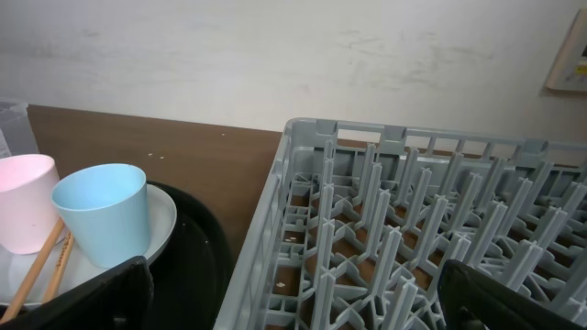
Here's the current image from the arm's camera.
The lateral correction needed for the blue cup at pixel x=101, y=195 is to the left.
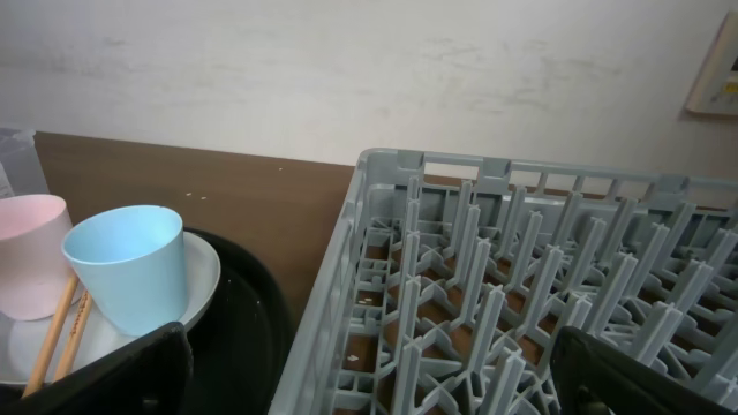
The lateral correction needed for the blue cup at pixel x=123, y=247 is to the left.
